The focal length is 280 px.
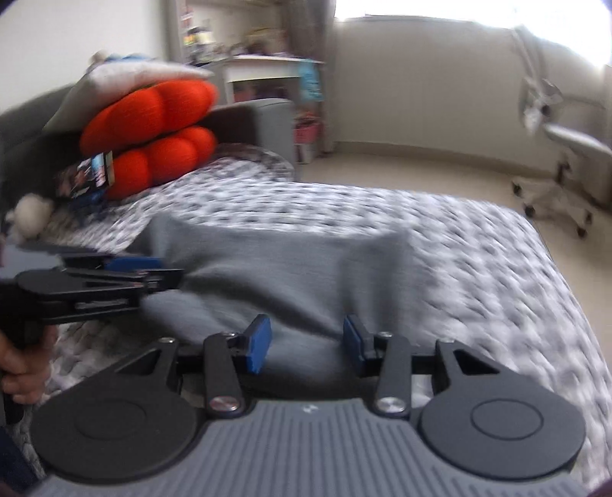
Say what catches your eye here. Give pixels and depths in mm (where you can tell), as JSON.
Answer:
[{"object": "garment", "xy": [287, 268], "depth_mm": 203}, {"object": "white plush toy", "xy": [31, 214]}, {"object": "stand", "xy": [88, 176], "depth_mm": 437}]

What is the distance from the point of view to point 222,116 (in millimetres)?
681

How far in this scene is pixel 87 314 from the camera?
0.394 ft

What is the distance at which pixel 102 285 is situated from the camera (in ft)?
0.468

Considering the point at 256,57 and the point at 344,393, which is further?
the point at 256,57

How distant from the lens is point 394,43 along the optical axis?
1529 mm

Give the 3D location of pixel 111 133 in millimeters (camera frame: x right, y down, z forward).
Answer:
(-431, -264, 473)

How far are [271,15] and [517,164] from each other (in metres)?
2.165

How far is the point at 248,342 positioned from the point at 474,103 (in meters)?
2.154

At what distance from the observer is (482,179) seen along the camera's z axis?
4.980ft

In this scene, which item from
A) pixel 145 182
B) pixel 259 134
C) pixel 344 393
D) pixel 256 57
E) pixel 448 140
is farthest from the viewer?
pixel 448 140

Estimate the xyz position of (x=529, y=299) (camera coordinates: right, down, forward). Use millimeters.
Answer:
(184, 38, 180)

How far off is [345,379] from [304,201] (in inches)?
11.22

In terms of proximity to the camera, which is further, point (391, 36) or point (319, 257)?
point (391, 36)

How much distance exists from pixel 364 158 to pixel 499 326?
198.1 cm

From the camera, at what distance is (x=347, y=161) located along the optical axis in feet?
6.415

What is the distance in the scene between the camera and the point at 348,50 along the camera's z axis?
1685mm

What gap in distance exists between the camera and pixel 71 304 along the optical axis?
4.41 inches
